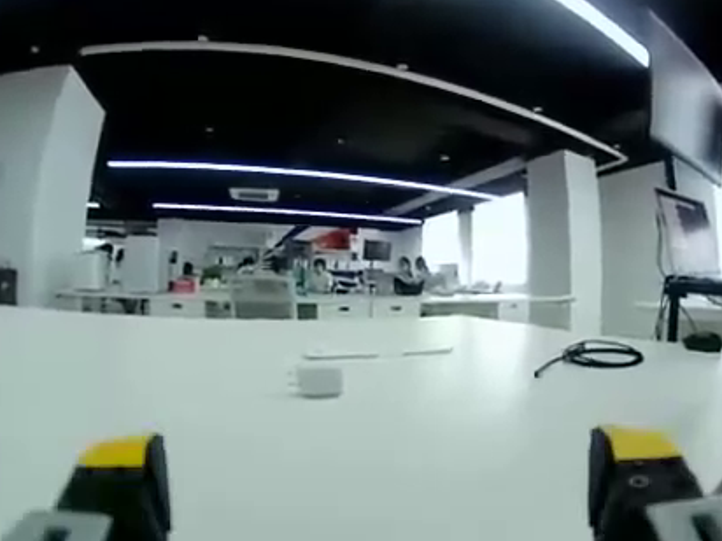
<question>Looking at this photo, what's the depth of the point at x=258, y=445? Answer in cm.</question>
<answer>27.2 cm</answer>
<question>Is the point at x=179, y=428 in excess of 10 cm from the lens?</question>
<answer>Yes</answer>
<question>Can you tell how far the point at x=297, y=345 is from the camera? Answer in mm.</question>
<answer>752 mm</answer>
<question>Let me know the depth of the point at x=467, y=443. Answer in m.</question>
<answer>0.281 m</answer>
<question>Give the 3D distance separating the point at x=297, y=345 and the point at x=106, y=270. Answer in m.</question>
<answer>2.407 m</answer>
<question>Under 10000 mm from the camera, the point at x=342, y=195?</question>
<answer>Yes</answer>
